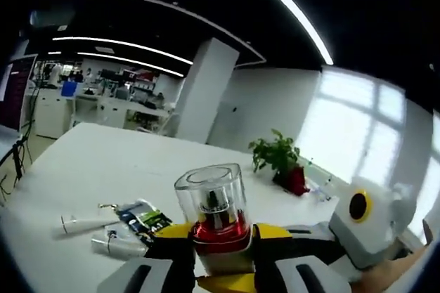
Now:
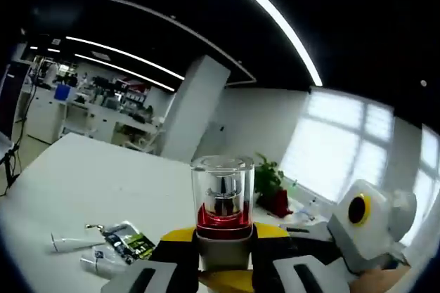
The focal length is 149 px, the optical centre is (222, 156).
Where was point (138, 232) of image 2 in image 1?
[154, 209]
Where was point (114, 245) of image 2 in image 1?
[128, 223]
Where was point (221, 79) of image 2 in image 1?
[230, 61]
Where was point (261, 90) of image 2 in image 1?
[272, 71]
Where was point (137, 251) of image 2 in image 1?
[153, 229]
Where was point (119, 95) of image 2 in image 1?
[127, 85]
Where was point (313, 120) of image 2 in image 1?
[325, 100]
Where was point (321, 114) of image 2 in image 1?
[334, 93]
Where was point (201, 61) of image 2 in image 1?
[209, 44]
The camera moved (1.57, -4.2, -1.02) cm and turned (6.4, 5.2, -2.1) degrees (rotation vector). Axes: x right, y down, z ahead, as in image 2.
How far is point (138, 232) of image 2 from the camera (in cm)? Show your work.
Same point in image 1: (154, 209)
Lens distortion: too large to triangulate
Estimated depth ≈ 35.3 cm
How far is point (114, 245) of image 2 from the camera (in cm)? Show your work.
Same point in image 1: (128, 223)
Lens distortion: too large to triangulate
Estimated depth ≈ 25.7 cm
